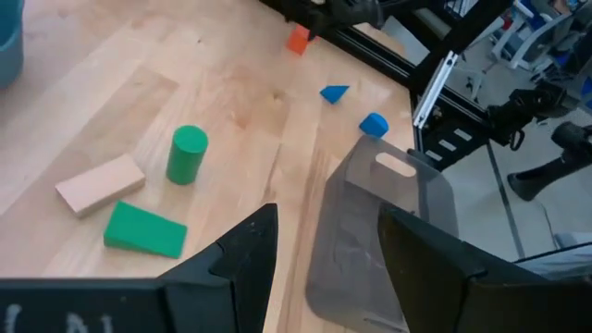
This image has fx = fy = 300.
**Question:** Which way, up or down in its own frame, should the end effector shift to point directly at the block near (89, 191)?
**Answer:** Down.

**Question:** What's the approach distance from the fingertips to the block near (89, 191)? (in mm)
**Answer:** 126 millimetres.

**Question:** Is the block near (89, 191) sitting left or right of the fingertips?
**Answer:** Left.

